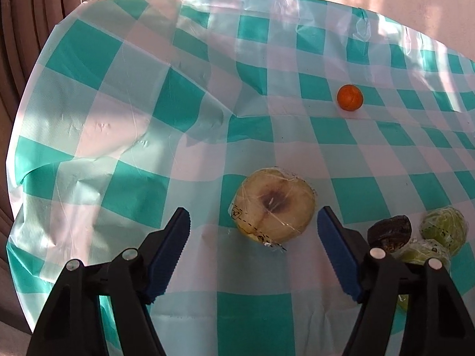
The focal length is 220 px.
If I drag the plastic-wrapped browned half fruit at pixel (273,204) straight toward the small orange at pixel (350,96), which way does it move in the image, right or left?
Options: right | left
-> right
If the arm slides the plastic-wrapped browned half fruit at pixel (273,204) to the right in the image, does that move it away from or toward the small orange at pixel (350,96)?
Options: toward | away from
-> toward
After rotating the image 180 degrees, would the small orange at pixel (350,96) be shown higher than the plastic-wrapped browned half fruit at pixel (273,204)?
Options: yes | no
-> no
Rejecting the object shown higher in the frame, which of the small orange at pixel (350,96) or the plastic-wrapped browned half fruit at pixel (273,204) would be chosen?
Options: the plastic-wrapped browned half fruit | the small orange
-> the plastic-wrapped browned half fruit
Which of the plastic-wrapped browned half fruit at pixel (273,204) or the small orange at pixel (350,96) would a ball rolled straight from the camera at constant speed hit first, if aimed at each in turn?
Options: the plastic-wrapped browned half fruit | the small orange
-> the plastic-wrapped browned half fruit
